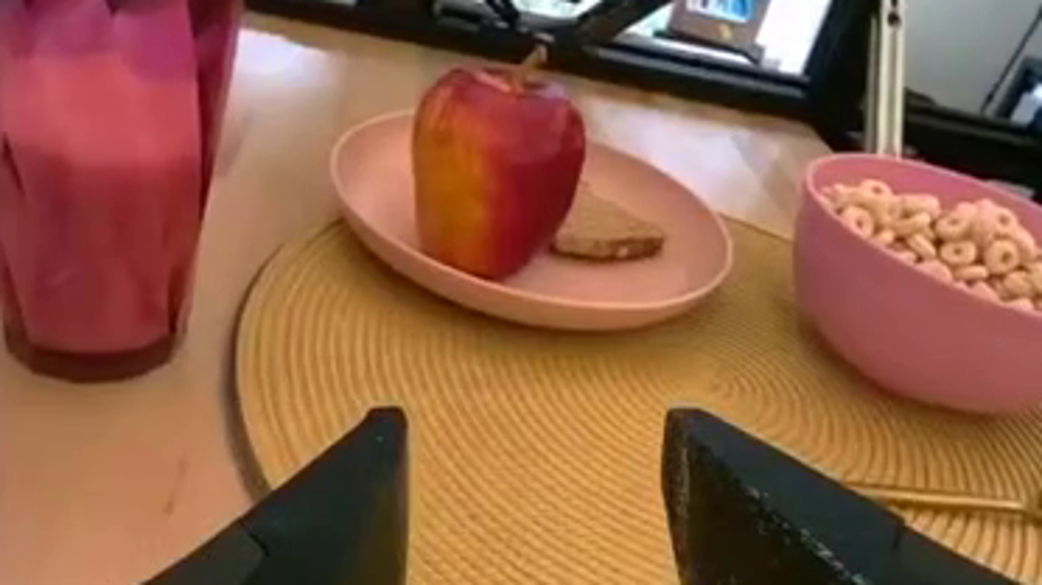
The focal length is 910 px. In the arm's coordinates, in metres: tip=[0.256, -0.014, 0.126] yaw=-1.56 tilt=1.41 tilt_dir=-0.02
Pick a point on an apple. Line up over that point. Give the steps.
Apple: pixel (494, 166)
Spot straight below the gripper: below the image
Offset right in the image ~ 0.021 m
Offset up in the image ~ 0.260 m
Image right, in the arm's axes = (cos(yaw), sin(yaw)) = (cos(-1.56), sin(-1.56)) = (0.011, -1.000)
Image up, in the arm's axes = (-sin(yaw), cos(yaw)) = (1.000, 0.011)
Move = offset right * image right + offset up * image up = 0.021 * (0.011, -1.000) + 0.260 * (1.000, 0.011) = (0.260, -0.018) m
New position = tip + move = (0.256, -0.014) + (0.260, -0.018) = (0.516, -0.032) m
Distance to move = sqrt(0.260**2 + (-0.018)**2) = 0.261 m
Lined up already (within 0.02 m)? 0.261 >= 0.02, so no
